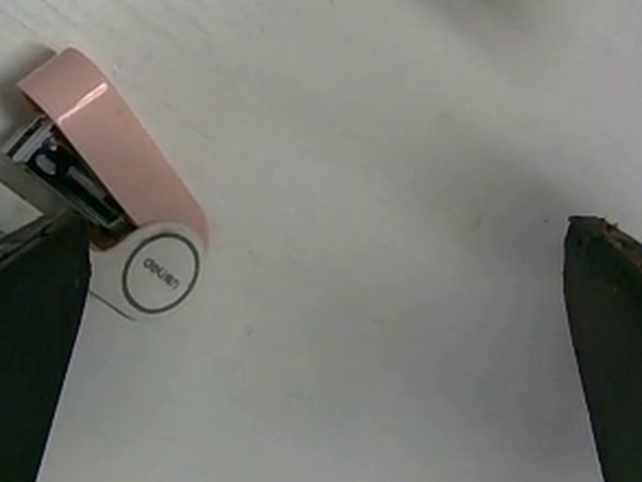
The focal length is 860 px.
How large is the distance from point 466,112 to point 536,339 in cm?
12.0

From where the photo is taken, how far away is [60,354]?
0.462 ft

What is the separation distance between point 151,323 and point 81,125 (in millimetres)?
77

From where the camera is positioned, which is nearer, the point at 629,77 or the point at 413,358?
the point at 413,358

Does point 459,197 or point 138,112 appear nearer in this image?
point 138,112

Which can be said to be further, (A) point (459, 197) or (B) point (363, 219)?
(A) point (459, 197)

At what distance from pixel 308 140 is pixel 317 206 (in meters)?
0.022

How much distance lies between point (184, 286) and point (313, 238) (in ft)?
0.213

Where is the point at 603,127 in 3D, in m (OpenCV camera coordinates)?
(0.118, -0.047, 0.349)

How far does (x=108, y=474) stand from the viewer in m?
0.260

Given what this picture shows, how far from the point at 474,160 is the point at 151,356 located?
0.437ft

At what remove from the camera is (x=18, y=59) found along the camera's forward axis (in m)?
0.202

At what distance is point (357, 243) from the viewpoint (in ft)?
0.943

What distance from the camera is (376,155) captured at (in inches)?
11.01

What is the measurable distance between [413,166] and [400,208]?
0.015 m

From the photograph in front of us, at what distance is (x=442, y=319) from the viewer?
32.7cm

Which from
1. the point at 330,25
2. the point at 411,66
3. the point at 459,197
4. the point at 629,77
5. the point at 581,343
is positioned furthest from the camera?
the point at 629,77

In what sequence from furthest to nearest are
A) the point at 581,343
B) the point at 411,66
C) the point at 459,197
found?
the point at 459,197 > the point at 411,66 > the point at 581,343

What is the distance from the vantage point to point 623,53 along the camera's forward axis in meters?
0.341

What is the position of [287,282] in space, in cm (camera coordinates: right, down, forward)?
(-1.0, 1.2, 27.5)

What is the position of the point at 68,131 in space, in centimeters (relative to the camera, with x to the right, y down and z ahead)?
(-5.6, -2.4, 19.1)

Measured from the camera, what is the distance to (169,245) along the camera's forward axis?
213mm

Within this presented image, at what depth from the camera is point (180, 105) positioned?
23.1 cm
